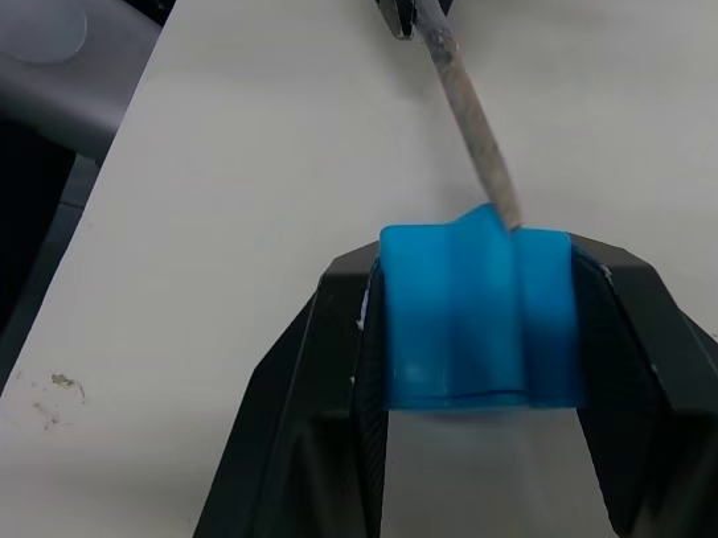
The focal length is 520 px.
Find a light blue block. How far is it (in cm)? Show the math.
Position in the image: (479, 312)
Endpoints: (476, 208), (485, 407)
Size in pixels = √((485 − 476)² + (407 − 208)²) = 199 px
Actual size ≈ 3.0 cm
Distance = focal length × actual size / size in pixels = 520 × 3.0 / 199 = 7.8 cm
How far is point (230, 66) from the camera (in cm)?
11.9
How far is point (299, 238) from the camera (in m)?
0.105
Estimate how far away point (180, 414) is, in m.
0.091
